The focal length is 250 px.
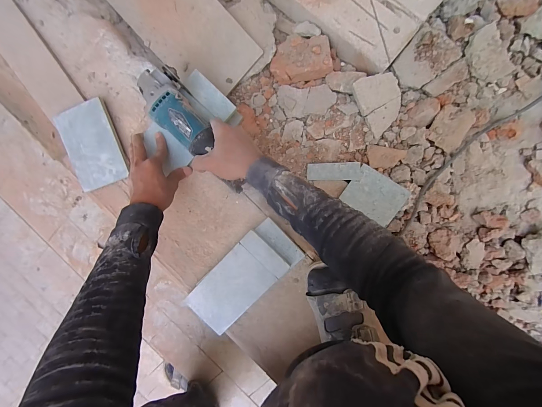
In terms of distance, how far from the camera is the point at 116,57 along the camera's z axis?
0.47 meters

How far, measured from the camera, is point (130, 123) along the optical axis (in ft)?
1.61

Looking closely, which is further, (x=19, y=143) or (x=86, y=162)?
(x=19, y=143)

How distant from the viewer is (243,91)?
51.3 cm

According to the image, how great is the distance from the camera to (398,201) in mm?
459

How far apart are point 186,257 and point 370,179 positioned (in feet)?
1.29

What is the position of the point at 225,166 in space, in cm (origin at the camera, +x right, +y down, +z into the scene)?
(-6.4, -5.2, 35.7)

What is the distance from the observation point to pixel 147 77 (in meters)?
0.41

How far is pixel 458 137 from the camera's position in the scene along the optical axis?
1.518 ft

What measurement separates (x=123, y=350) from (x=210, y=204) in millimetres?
278

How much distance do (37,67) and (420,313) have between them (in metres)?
0.73

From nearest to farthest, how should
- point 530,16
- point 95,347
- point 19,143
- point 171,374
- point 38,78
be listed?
point 95,347 < point 530,16 < point 38,78 < point 19,143 < point 171,374

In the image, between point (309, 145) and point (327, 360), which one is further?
point (309, 145)

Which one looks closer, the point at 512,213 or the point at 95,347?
the point at 95,347

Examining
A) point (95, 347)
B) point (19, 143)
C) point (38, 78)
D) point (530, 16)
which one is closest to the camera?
point (95, 347)

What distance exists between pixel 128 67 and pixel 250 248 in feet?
1.36

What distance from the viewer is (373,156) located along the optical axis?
1.560ft

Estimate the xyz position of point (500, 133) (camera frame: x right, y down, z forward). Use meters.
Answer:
(0.436, -0.132, 0.478)

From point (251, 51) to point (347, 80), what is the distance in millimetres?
186

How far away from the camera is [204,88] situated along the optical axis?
0.45 metres

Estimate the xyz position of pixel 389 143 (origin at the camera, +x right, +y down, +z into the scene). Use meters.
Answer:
(0.228, -0.116, 0.483)

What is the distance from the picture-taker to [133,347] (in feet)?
0.90

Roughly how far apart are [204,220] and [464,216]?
514 millimetres
